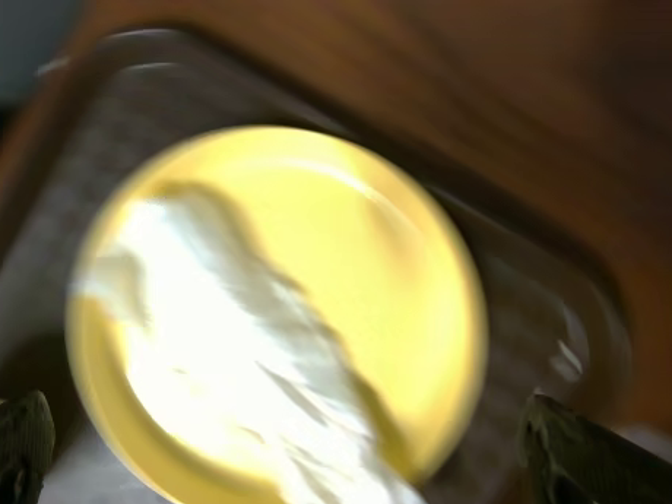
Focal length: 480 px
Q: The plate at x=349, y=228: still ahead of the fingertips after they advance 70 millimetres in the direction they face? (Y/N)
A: Y.
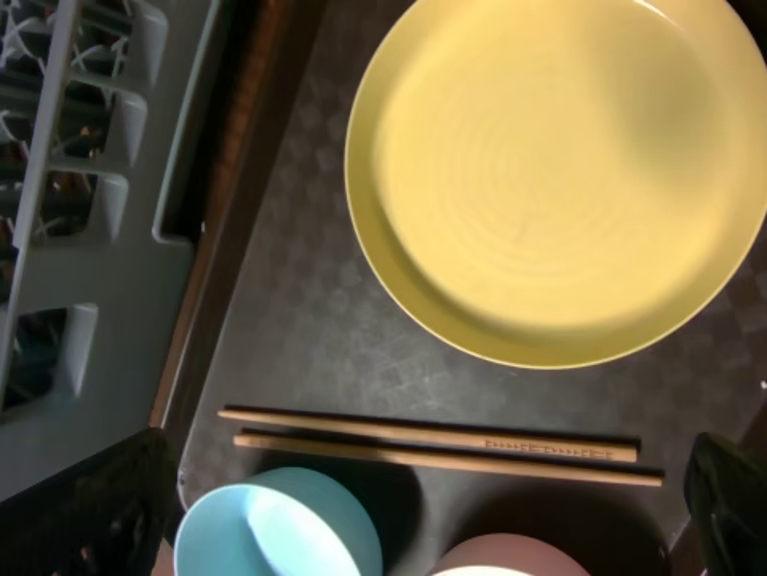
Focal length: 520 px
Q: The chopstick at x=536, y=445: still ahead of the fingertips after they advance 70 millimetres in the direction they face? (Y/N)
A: Y.
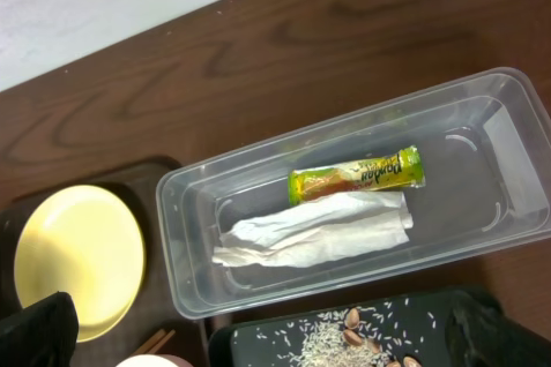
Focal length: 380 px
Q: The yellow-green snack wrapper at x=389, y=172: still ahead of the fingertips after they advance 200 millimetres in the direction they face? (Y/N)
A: Y.
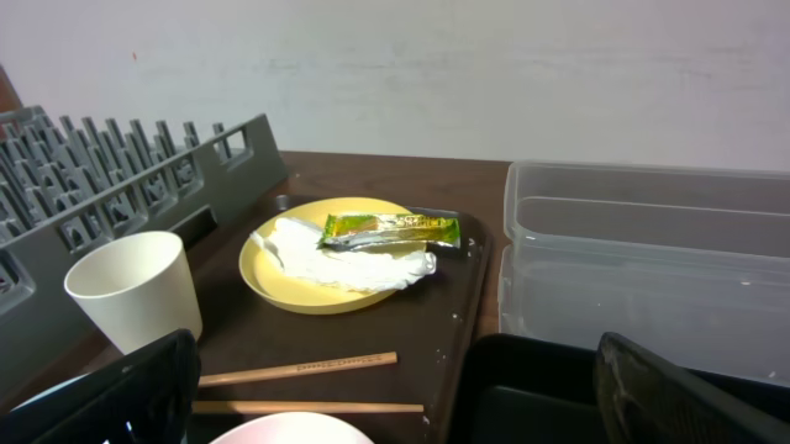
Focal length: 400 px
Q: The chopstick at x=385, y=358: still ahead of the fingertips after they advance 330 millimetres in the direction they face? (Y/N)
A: N.
